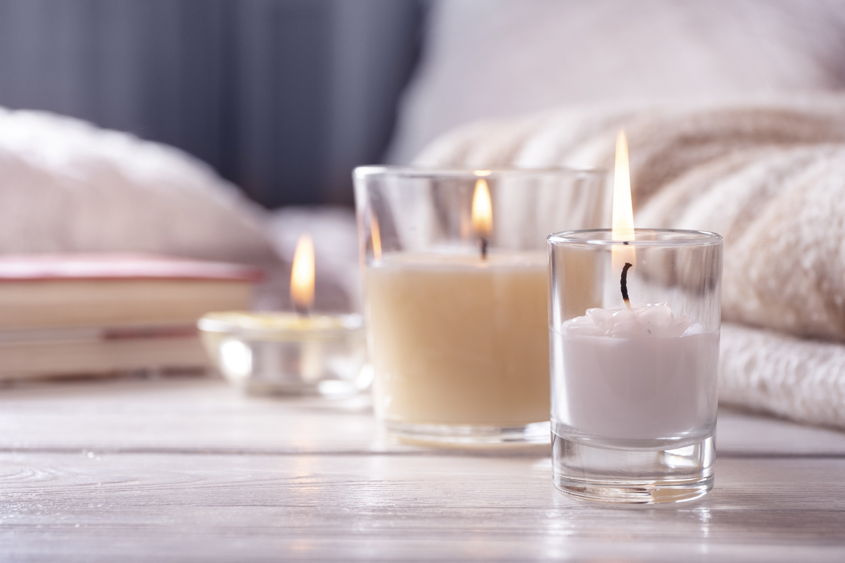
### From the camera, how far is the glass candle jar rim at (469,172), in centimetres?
About 44.1 centimetres

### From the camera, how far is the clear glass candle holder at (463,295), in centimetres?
About 43.3 centimetres

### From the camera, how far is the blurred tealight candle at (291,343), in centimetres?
About 52.0 centimetres

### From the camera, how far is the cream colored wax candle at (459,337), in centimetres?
About 43.5 centimetres

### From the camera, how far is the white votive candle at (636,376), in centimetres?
About 36.7 centimetres

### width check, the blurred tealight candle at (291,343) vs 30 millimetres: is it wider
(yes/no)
Yes

